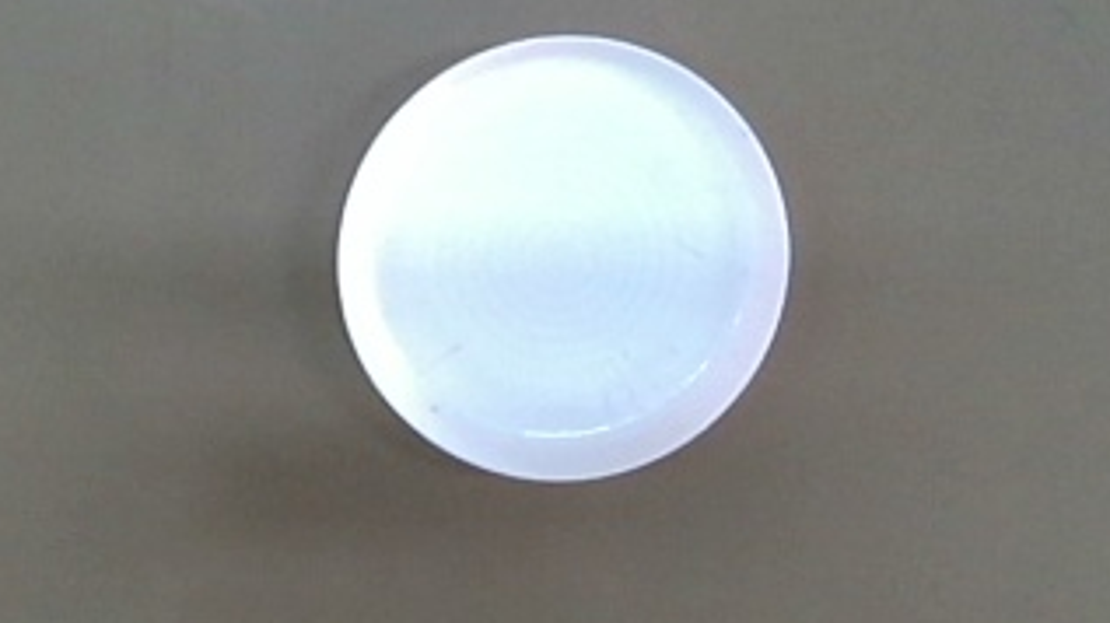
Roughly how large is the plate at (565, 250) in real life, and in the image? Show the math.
Physical size ≈ 18.5 cm
Edge pixels: (403, 417), (722, 98)
Apparent size = √((722 − 403)² + (417 − 98)²) = 451 px
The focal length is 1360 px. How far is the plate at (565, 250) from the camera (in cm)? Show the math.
Depth = focal length × physical size ÷ apparent size = 1360 × 18.5 ÷ 451 = 55.8 cm
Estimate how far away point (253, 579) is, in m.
0.592
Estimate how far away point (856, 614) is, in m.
0.600
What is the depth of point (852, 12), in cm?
55.8
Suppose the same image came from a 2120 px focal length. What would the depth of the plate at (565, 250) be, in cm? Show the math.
Depth = focal length × physical size ÷ apparent size = 2120 × 18.5 ÷ 451 = 87.0 cm
